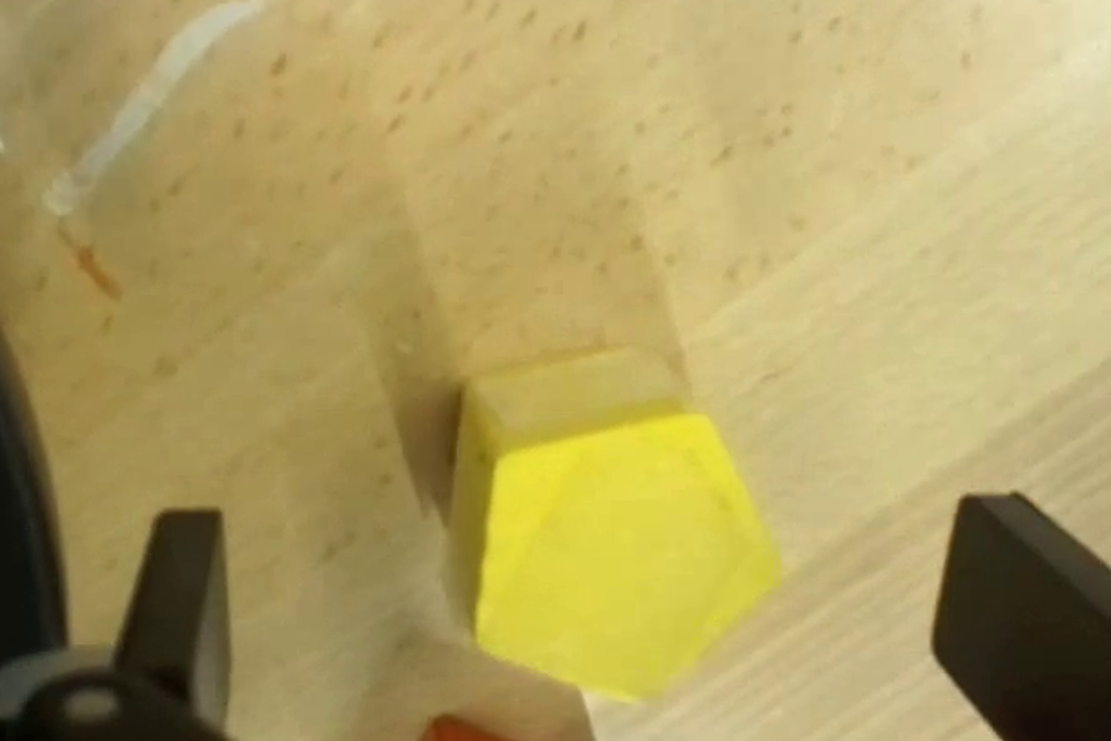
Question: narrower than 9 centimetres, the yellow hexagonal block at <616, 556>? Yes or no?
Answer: Yes.

